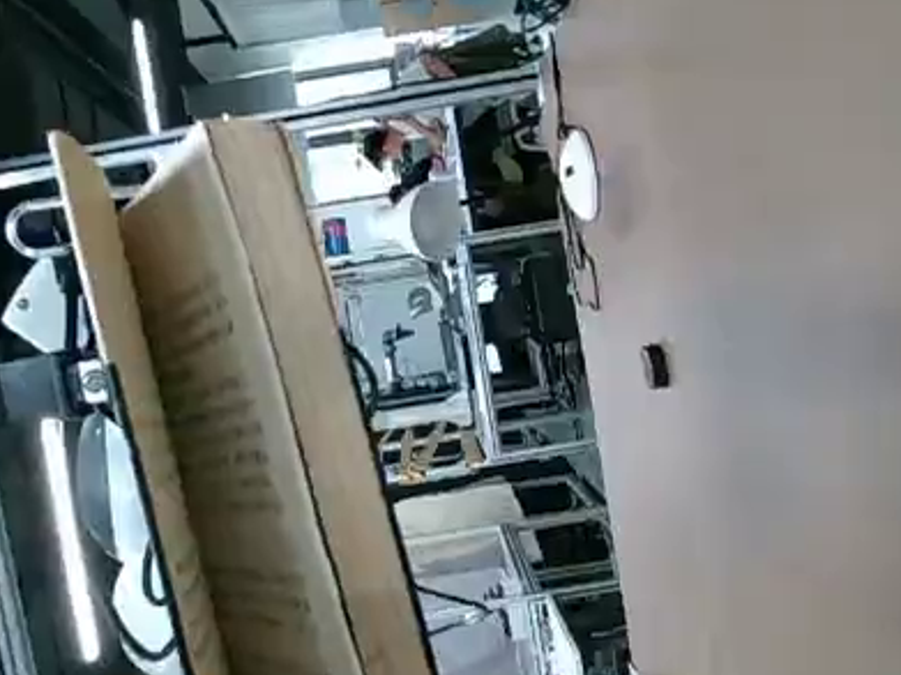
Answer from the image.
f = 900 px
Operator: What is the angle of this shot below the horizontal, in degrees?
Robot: 2
